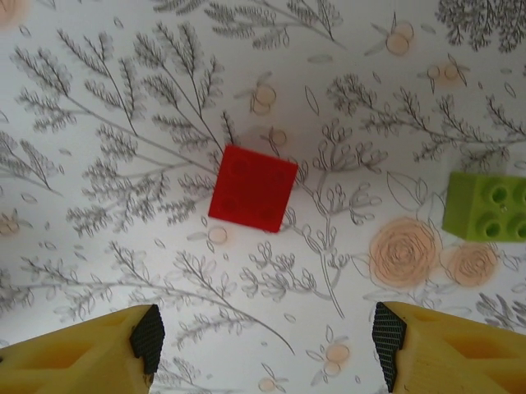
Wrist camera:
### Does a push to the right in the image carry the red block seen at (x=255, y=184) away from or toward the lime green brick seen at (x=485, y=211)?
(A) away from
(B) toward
B

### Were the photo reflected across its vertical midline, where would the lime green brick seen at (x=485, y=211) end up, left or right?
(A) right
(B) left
B

